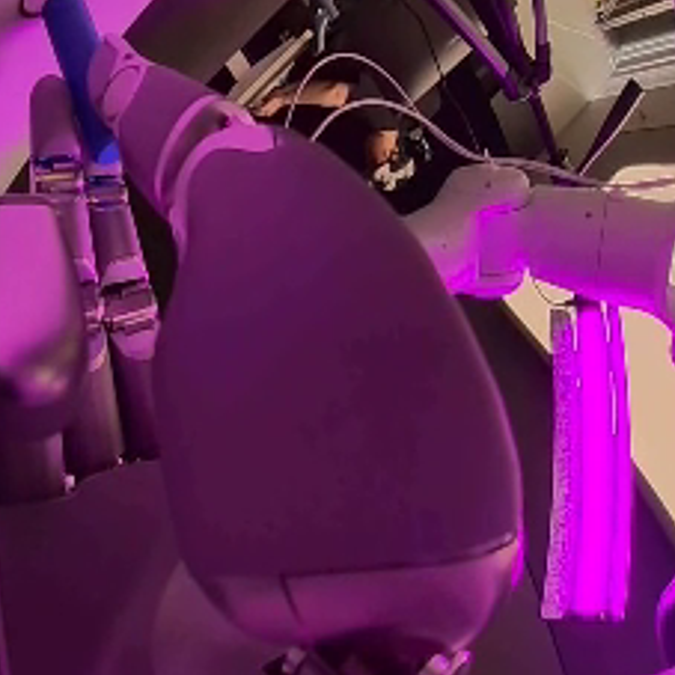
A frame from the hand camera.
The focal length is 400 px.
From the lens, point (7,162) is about 16.0 centimetres away.
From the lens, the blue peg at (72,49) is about 9.1 centimetres away.
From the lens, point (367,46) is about 137.0 centimetres away.
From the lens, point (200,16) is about 26.2 centimetres away.
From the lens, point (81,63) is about 9.5 centimetres away.
